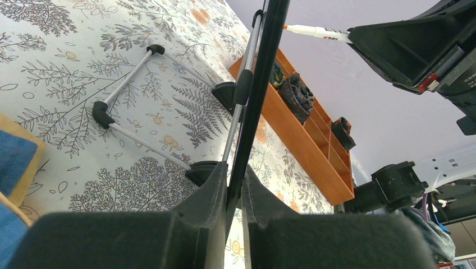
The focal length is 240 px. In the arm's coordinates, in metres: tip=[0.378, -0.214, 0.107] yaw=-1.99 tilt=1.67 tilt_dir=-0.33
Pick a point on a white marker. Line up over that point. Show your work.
White marker: at (317, 32)
Going straight down, the gripper lands at: (148, 227)
Offset right in the picture: about 0.039 m
Offset up in the picture: about 0.155 m
Picture right, in the arm's axes = (cos(yaw), sin(yaw)) = (cos(-1.99), sin(-1.99)) = (-0.407, -0.913)
Picture up, in the arm's axes = (-sin(yaw), cos(yaw)) = (0.913, -0.407)
Move = offset right * picture right + offset up * picture up = 0.039 * (-0.407, -0.913) + 0.155 * (0.913, -0.407) = (0.126, -0.099) m
Target = tip + move = (0.378, -0.214) + (0.126, -0.099) = (0.504, -0.313) m
Distance to move = sqrt(0.126^2 + (-0.099)^2) = 0.160 m
Already lined up (within 0.02 m)? 0.160 >= 0.02, so no
